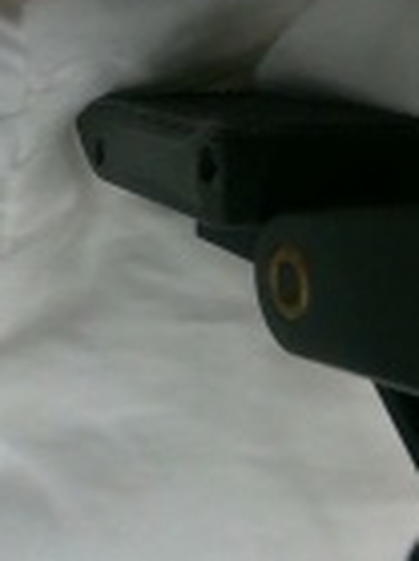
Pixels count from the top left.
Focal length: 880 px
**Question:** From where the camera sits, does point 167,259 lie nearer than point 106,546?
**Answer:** yes

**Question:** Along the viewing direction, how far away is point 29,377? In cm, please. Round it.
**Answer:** 12 centimetres

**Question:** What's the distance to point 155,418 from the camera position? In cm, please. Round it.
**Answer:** 11 centimetres

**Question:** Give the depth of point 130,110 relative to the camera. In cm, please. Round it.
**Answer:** 9 centimetres

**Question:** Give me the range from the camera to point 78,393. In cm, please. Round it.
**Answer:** 12 centimetres

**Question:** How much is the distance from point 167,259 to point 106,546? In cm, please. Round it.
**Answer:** 4 centimetres

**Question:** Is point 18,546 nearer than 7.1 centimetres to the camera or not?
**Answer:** no

